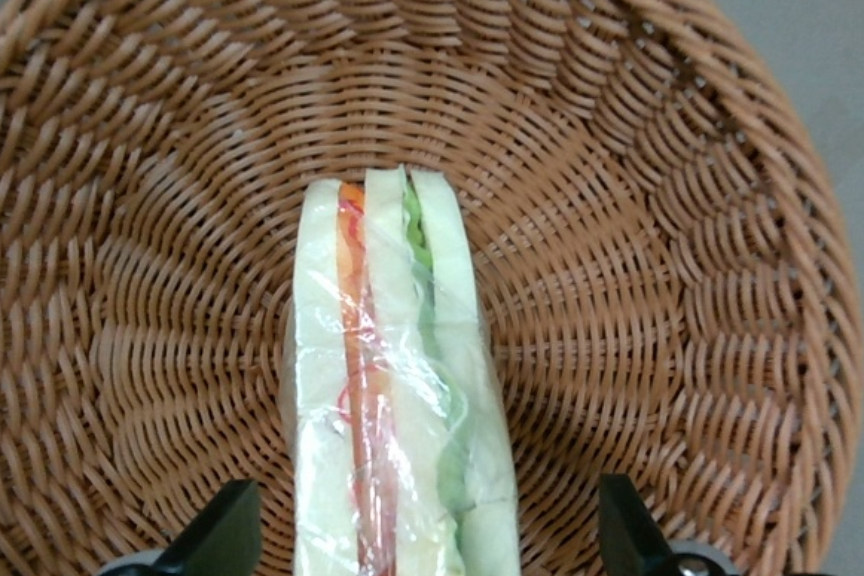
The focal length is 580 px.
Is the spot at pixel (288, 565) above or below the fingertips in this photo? below
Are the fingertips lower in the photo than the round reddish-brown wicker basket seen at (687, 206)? yes
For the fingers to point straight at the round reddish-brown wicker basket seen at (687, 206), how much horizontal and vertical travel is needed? right by 83 millimetres; up by 69 millimetres
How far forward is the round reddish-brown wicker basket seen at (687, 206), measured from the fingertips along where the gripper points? 33 millimetres
